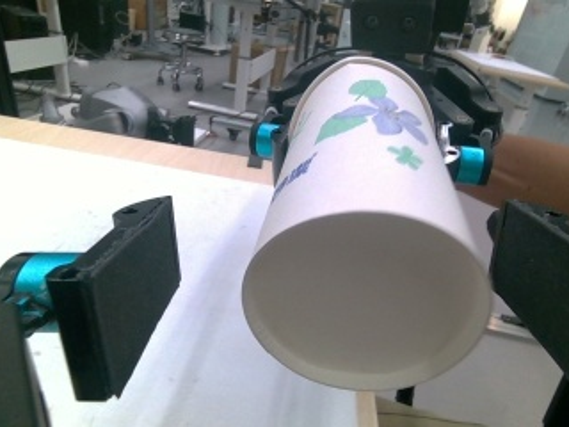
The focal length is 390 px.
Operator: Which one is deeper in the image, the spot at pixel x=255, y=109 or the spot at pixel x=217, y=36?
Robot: My answer is the spot at pixel x=217, y=36.
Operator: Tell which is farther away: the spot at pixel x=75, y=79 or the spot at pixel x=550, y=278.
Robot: The spot at pixel x=75, y=79 is the farther one.
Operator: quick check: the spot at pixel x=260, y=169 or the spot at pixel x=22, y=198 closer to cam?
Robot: It's the spot at pixel x=22, y=198.
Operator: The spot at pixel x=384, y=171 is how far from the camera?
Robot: Approximately 0.090 meters.
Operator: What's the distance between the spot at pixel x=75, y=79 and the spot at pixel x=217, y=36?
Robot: The distance is about 2.151 meters.
